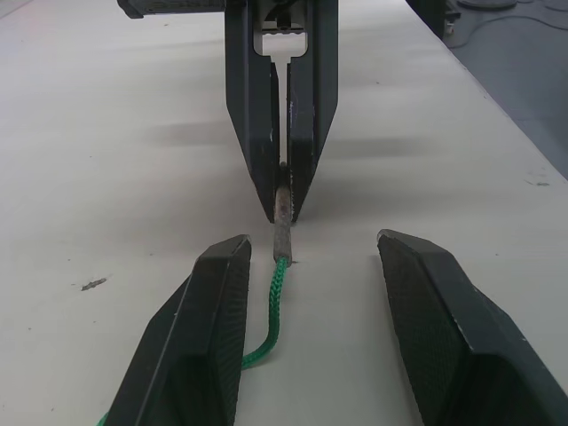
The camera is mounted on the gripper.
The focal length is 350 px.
Can you tell how far the spot at pixel [326, 299] is from the camera (inches)? Roughly is fine. Number only.

4

Identify the one closer to the camera: the spot at pixel [454, 299] or the spot at pixel [283, 185].

spot at pixel [454, 299]

Which is nearer to us in this shot, the spot at pixel [268, 23] or the spot at pixel [189, 327]?

spot at pixel [189, 327]

In this picture, how far from the camera is the spot at pixel [352, 219] (inches)? Roughly is fine. Number only.

5

How far into the scene is the spot at pixel [232, 352], counting from the camera (inches)? Roughly is fine. Number only.

3

